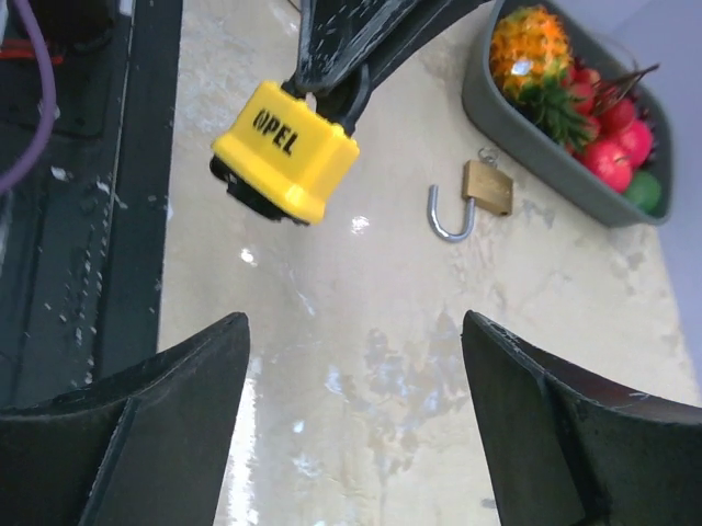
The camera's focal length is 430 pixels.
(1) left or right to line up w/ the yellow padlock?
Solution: Left.
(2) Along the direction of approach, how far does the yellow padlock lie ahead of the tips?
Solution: Around 4.1 cm.
